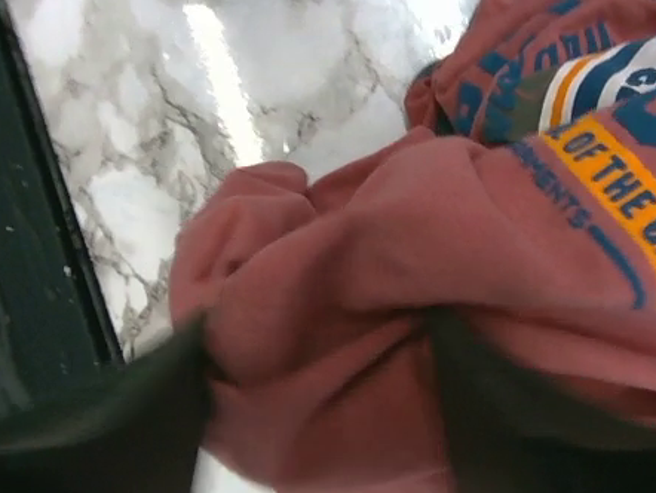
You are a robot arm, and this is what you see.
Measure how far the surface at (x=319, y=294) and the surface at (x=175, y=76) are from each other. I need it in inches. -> 7.6 in
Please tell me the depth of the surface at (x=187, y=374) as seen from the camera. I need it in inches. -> 4.6 in
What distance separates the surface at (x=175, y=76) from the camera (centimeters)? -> 27.8 cm
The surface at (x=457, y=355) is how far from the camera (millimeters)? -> 107 mm
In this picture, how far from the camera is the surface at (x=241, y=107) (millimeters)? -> 274 mm
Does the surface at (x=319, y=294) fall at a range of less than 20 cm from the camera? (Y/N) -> Y
